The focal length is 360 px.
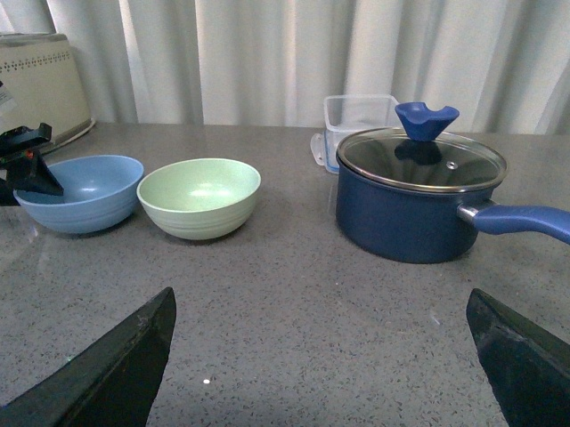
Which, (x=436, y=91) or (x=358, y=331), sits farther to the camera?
(x=436, y=91)

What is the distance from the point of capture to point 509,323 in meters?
0.08

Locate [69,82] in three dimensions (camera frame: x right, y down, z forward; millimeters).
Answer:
(-412, -258, 668)

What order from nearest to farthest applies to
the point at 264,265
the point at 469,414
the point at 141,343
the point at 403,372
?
the point at 141,343 → the point at 469,414 → the point at 403,372 → the point at 264,265

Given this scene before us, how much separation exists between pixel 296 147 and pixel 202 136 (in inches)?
7.77

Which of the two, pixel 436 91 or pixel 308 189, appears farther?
pixel 436 91

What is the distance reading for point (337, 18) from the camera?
0.66 meters

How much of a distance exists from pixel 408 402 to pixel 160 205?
0.32 meters

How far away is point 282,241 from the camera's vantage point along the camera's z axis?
393mm

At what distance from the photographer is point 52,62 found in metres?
0.62

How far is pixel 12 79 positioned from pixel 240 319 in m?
0.55

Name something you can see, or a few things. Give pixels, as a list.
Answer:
- glass lid (423, 158)

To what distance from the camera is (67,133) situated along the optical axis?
0.67 m

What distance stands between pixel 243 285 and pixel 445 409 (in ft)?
0.61

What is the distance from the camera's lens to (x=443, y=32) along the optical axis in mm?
653

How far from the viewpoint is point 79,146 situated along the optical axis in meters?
0.66

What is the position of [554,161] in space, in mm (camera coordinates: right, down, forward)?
(464, -97, 606)

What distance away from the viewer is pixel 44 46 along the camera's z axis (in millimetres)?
601
